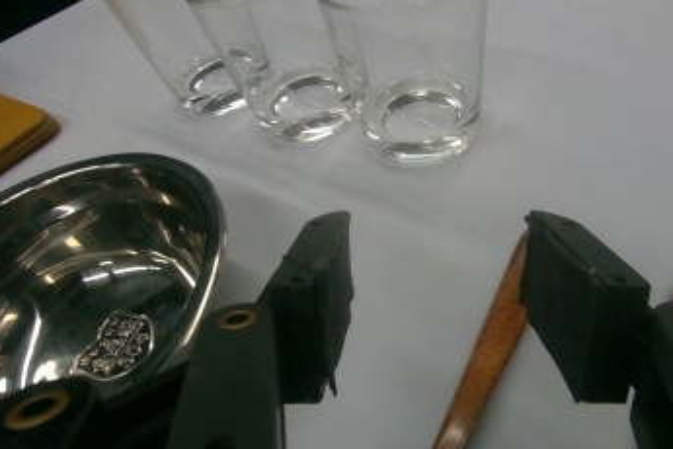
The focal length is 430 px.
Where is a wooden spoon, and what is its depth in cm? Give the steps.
Pixel: (488, 344)
Edges: (478, 339), (511, 353)
Apparent span = sqrt((511 - 478)**2 + (353 - 339)**2) = 36 px
Real span ~ 1.2 cm
Depth = focal length * real span / apparent span = 430 * 1.2 / 36 = 14.3 cm
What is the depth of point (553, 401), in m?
0.140
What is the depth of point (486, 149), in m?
0.219
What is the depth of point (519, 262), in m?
0.169
